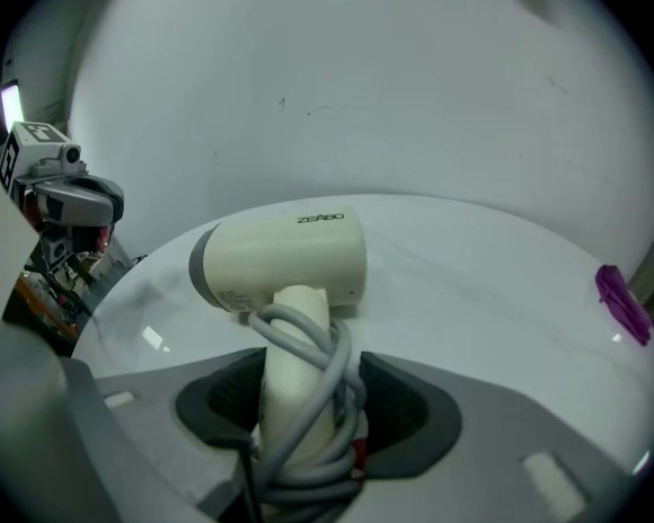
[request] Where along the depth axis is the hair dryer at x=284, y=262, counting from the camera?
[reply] About 3.7 inches.
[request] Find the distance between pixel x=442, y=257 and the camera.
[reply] About 7.7 inches from the camera.
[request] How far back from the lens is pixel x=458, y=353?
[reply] 4.2 inches from the camera.
